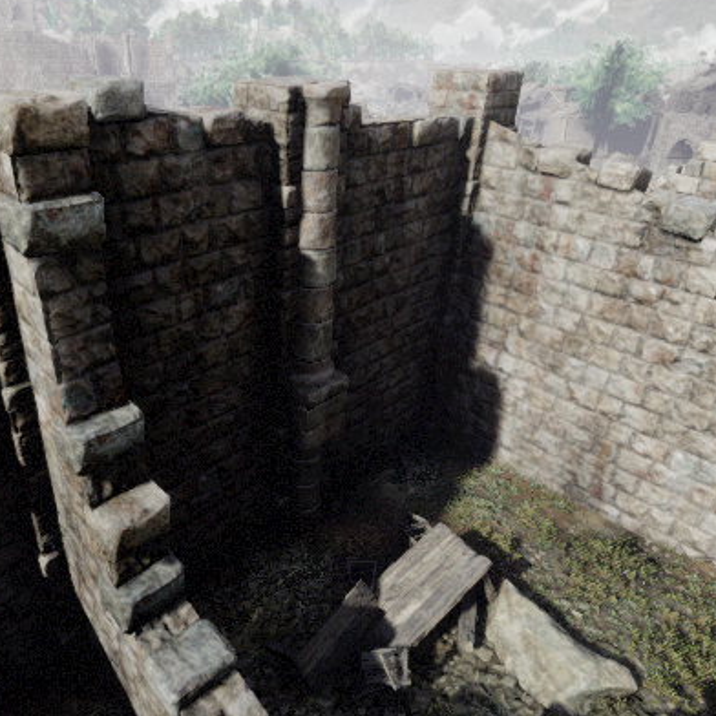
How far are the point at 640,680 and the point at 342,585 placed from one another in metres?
4.91

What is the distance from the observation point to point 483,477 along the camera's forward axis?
1378cm

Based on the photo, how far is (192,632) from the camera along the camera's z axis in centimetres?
683

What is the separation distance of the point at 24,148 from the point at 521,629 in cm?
957

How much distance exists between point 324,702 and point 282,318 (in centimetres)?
589

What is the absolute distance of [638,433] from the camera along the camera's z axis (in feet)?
38.1

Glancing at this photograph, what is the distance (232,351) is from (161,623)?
164 inches

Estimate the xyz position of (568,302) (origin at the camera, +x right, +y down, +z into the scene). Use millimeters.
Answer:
(4117, -1108, 11750)

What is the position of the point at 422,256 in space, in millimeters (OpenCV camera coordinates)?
(1333, -2144, 12367)

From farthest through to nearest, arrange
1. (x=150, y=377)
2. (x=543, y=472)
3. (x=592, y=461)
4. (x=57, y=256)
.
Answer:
(x=543, y=472) > (x=592, y=461) > (x=150, y=377) > (x=57, y=256)

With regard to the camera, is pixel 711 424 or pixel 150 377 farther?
pixel 711 424

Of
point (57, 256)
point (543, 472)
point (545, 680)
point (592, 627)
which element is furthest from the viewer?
point (543, 472)

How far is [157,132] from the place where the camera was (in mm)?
7176

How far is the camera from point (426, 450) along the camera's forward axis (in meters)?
14.8

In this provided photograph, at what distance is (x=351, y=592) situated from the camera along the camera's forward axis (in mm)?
9761

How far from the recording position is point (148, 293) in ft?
25.9

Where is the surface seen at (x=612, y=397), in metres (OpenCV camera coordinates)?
(4.94, 0.75, 11.72)

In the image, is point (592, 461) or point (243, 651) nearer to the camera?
point (243, 651)

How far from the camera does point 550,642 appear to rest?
9402 mm

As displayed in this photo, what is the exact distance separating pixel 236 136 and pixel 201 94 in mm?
57273

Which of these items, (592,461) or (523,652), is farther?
(592,461)

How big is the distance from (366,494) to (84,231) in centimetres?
909

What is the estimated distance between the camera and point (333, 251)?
31.0ft
